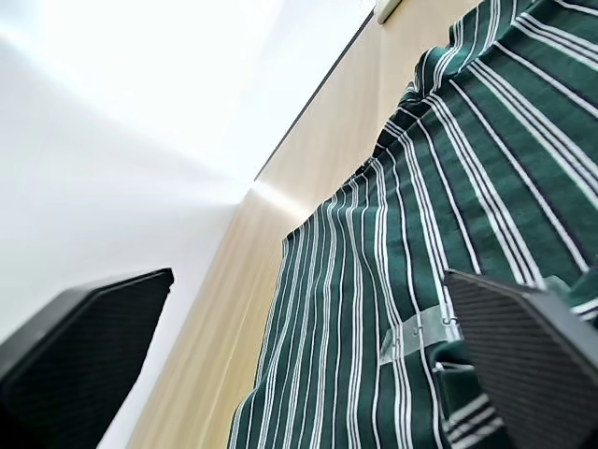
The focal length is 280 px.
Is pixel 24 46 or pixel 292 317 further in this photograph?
pixel 24 46

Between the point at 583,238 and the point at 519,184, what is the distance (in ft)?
0.147

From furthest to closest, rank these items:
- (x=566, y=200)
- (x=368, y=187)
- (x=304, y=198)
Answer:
(x=304, y=198) > (x=368, y=187) > (x=566, y=200)

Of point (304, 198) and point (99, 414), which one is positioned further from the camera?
point (304, 198)

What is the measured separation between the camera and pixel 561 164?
0.133 metres

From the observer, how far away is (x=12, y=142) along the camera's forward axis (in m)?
0.581

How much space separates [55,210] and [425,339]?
29.68 inches

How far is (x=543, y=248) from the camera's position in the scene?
0.404 ft

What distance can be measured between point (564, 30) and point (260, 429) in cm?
35.0

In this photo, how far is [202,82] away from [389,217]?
2.402 feet

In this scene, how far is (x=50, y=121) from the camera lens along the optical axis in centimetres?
63.6

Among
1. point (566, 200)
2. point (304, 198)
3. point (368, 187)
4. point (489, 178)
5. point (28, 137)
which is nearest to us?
point (566, 200)

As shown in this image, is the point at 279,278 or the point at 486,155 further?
the point at 279,278

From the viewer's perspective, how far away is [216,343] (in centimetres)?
44.5

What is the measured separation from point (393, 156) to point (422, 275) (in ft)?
0.454

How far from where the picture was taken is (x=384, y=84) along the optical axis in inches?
14.93

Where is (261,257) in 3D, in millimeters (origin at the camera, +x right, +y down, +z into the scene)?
(-69, 25, 470)

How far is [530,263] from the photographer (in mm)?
125

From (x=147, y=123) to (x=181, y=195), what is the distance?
0.712 ft

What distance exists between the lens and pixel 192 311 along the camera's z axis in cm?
69.2

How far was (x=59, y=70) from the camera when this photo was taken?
66.0cm

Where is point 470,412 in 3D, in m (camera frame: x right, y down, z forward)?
(0.053, 0.053, 0.089)

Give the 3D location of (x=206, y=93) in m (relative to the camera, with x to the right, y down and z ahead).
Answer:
(-0.255, -0.400, 0.759)
